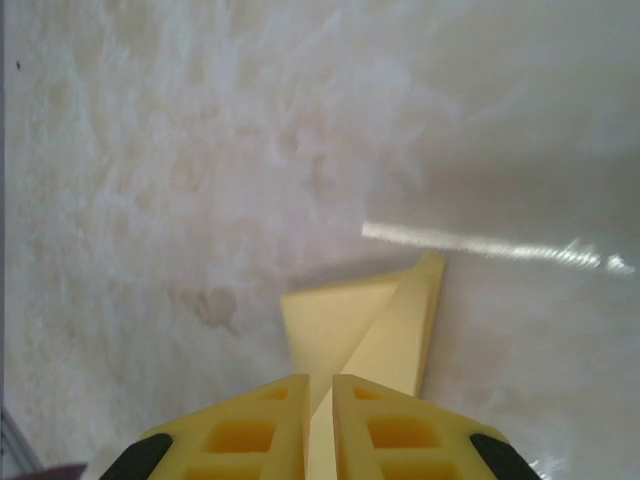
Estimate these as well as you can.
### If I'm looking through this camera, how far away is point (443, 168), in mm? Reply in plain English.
In camera coordinates, point (443, 168) has a depth of 145 mm.

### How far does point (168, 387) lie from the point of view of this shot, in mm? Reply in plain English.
Point (168, 387) sits 274 mm from the camera.

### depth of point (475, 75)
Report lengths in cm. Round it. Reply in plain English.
From the viewpoint of this photo, point (475, 75) is 14 cm away.

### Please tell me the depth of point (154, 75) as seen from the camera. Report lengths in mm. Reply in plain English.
Looking through the camera, point (154, 75) is about 272 mm away.

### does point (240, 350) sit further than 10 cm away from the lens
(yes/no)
Yes

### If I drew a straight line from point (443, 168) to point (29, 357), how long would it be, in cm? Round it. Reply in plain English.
The straight-line distance between point (443, 168) and point (29, 357) is 55 cm.

